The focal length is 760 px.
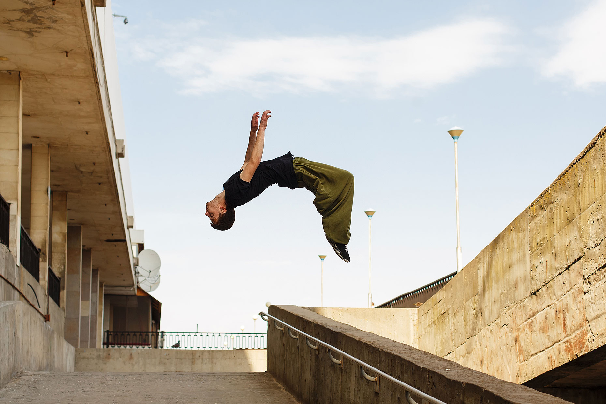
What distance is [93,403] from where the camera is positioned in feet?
24.8

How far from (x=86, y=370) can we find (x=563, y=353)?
16.0 m

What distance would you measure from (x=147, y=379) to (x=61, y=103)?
7.60 m

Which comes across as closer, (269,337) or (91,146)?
(269,337)

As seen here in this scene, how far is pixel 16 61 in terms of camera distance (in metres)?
13.4

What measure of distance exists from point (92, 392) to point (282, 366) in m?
2.31

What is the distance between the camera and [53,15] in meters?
11.4

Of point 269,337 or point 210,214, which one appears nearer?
point 210,214

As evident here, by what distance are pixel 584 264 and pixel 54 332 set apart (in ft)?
35.4

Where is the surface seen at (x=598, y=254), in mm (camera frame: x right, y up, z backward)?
(3075, -550, -7916)

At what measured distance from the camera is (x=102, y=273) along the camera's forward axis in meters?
34.4

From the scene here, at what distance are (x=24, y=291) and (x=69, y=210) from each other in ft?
30.7

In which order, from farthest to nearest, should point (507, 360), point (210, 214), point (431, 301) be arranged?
point (431, 301)
point (507, 360)
point (210, 214)

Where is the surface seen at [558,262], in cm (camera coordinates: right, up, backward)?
(299, -71, -890)

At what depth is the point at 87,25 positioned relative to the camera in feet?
38.6

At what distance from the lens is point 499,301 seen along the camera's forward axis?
10.8 metres

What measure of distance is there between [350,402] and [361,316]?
1097 cm

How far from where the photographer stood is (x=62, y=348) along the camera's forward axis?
1687 cm

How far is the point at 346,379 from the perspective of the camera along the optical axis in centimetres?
636

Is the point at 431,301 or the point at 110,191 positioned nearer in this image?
the point at 431,301

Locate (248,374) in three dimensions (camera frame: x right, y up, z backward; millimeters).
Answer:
(-731, -2335, -10284)

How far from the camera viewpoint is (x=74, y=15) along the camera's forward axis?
11411 mm

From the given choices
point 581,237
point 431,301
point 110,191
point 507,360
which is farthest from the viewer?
point 110,191
